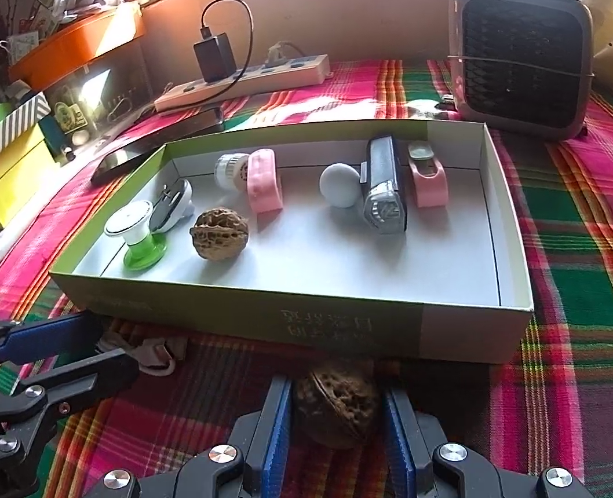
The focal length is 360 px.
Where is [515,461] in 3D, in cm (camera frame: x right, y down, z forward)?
(7.3, 7.3, 9.3)

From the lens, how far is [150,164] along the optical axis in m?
0.257

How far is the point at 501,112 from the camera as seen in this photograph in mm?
242

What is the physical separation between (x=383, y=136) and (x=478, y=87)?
0.358ft

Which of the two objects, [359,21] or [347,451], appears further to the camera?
[359,21]

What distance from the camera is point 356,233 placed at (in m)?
0.193

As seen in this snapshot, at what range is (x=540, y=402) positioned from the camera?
4.17 inches

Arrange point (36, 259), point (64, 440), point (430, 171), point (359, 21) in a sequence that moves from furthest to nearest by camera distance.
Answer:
point (359, 21), point (36, 259), point (430, 171), point (64, 440)

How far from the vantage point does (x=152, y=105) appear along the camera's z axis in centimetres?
52.6

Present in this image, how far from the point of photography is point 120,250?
230mm

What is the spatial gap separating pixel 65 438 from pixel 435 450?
0.578ft

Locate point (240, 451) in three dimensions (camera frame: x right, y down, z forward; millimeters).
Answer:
(-17, 49, 76)

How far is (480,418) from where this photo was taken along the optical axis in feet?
0.358

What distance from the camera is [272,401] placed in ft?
0.324

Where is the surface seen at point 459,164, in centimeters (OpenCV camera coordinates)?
(10.0, -5.9, 21.8)

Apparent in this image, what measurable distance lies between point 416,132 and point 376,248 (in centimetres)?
8.9

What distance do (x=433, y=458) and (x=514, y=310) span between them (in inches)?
2.17

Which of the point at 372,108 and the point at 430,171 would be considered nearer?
the point at 430,171

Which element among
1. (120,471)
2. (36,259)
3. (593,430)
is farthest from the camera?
(36,259)

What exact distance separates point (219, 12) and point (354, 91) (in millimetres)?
352

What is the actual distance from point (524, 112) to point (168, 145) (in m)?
0.286

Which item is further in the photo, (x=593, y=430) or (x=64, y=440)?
(x=64, y=440)

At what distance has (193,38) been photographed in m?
0.564
